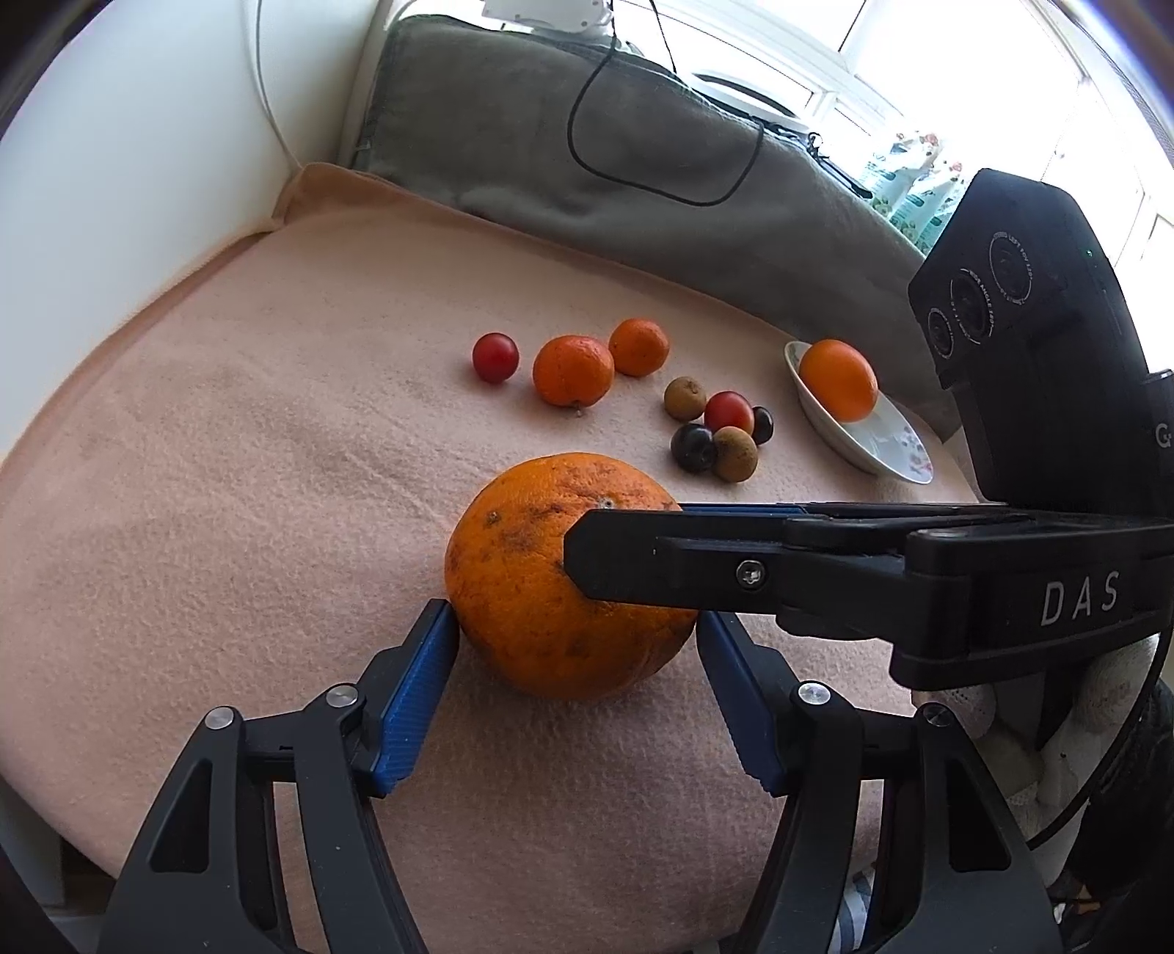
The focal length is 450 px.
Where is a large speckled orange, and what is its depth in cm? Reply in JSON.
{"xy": [556, 643], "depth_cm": 9.4}
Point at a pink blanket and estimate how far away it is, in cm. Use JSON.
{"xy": [230, 511], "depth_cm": 12.0}
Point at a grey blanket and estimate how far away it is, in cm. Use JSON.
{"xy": [470, 107], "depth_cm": 27.0}
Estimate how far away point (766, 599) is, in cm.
6.9
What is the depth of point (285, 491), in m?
0.135
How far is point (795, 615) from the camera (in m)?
0.066
